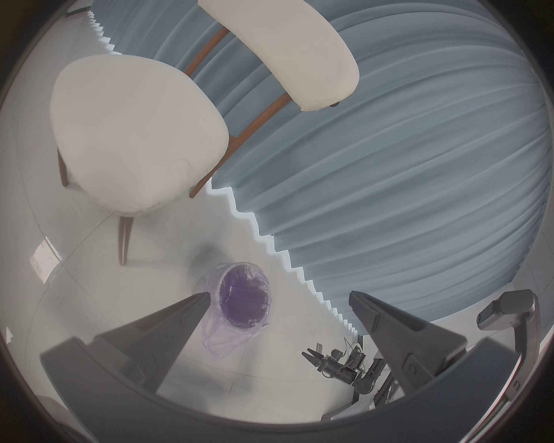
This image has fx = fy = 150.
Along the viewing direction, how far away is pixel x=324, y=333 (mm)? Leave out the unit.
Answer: 1113
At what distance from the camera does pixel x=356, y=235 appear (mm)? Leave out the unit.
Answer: 796
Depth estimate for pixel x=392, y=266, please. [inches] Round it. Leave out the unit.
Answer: 33
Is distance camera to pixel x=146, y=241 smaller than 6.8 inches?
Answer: No.
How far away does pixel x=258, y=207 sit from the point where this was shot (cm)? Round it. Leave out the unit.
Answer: 82
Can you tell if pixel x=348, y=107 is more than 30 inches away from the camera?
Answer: No.
